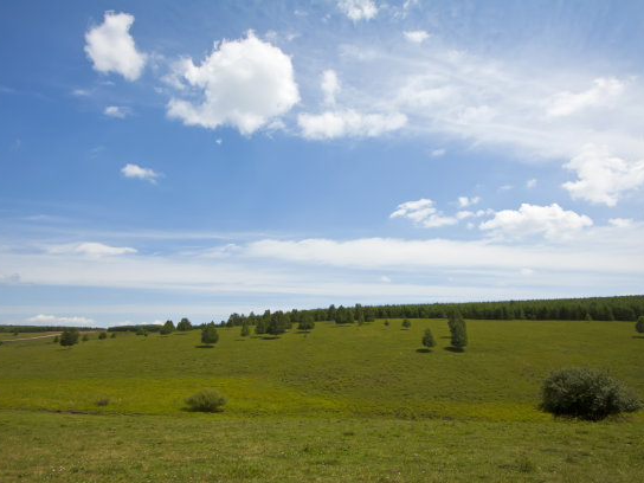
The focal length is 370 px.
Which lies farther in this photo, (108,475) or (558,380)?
(558,380)

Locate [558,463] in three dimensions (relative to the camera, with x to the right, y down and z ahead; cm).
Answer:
(1180, 1115, 1807)

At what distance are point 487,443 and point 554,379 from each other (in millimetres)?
23075

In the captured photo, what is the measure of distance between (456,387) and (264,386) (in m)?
39.5

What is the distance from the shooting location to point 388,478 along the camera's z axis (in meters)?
15.5

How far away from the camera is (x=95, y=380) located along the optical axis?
8024 cm

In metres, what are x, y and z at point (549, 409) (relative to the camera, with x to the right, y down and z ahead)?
(25.87, 19.16, 41.08)

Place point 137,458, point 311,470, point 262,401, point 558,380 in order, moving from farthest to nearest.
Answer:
point 262,401, point 558,380, point 137,458, point 311,470

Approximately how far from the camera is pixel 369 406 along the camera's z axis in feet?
207

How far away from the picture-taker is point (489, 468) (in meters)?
17.4

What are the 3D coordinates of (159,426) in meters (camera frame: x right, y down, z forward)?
(-16.60, 19.06, 37.50)

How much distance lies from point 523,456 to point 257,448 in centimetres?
1599

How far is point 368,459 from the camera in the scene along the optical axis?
1977 centimetres

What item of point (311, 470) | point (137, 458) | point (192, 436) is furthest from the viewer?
point (192, 436)

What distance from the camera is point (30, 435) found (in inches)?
1232

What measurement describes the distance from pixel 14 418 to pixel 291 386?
46969 mm

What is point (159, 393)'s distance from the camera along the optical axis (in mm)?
67613

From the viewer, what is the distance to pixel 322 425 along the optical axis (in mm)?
38646

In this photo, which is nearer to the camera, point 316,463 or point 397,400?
point 316,463

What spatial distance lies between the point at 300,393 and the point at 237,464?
5662 cm

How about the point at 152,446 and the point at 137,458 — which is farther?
the point at 152,446

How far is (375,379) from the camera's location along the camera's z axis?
79.5 metres

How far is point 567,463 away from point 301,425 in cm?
2658
